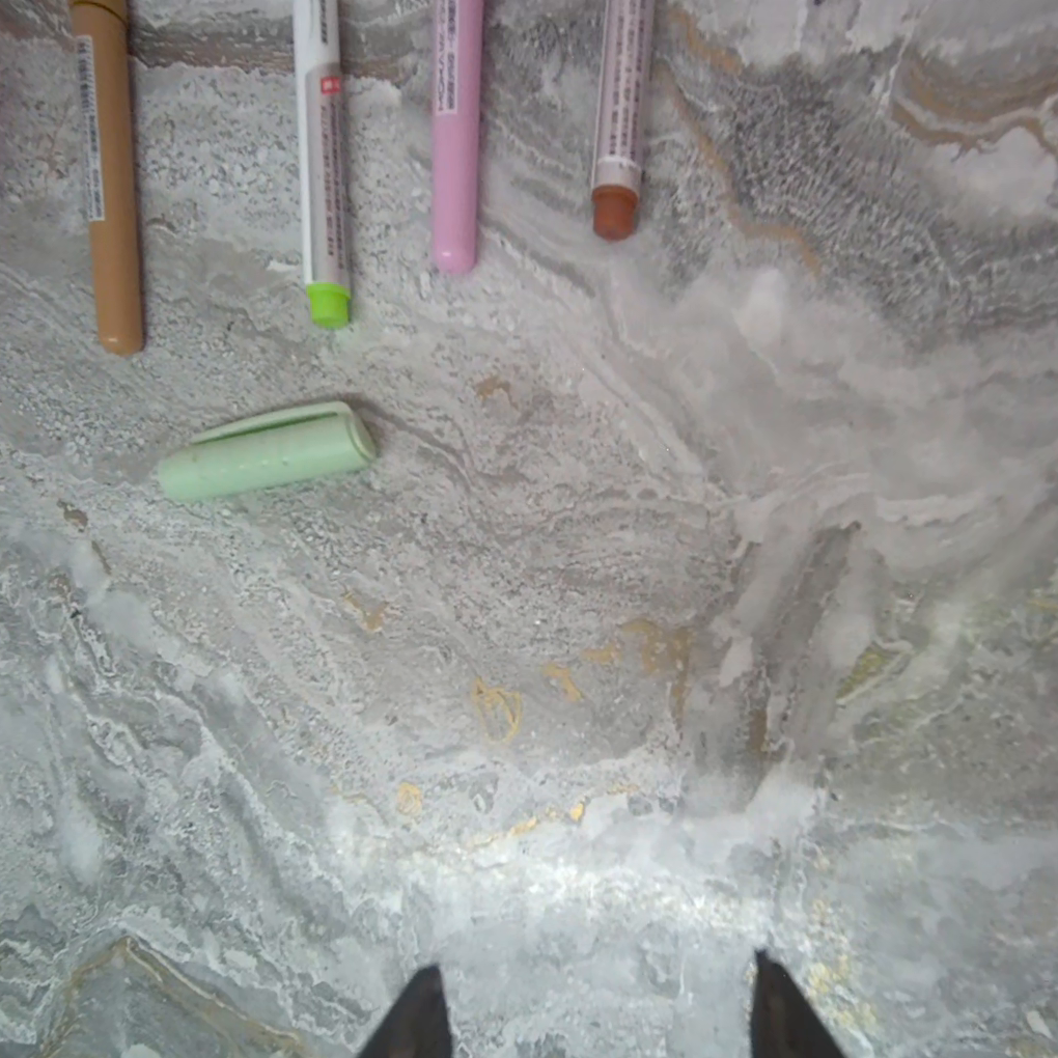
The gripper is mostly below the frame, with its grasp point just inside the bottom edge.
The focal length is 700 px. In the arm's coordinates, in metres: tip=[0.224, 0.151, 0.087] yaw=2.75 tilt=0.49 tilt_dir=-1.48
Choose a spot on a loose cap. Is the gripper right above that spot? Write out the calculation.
Loose cap: pixel (263, 448)
Spot straight below the gripper: (664, 818)
Gap right in the image ≈ -0.100 m
Gap up in the image ≈ 0.085 m
Image right, in the arm's axes = (cos(yaw), sin(yaw)) = (cos(2.75), sin(2.75)) = (-0.924, 0.382)
Image up, in the arm's axes = (-sin(yaw), cos(yaw)) = (-0.382, -0.924)
Move = gap right × image right + gap up × image up = -0.100 × (-0.924, 0.382) + 0.085 × (-0.382, -0.924) = (0.060, -0.117) m
New position = tip + move = (0.224, 0.151) + (0.060, -0.117) = (0.284, 0.034) m
Length of the move = √(0.060² + (-0.117)²) = 0.131 m
Lined up (within 0.02 m)? 0.131 ≥ 0.02, so no
